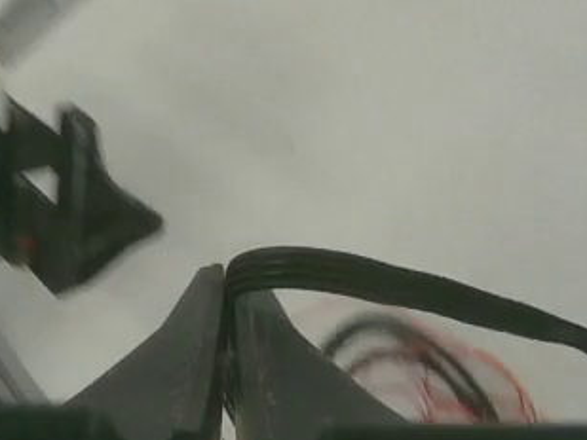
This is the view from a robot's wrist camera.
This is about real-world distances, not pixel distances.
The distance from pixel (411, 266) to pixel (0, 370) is 33.3 centimetres.
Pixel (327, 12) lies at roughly 65.6 centimetres from the camera.
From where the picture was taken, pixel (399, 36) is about 62.6 centimetres away.
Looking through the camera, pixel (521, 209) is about 53.8 centimetres away.
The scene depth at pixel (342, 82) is 62.0 centimetres.
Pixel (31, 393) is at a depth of 56.5 centimetres.
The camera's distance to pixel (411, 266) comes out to 53.9 centimetres.
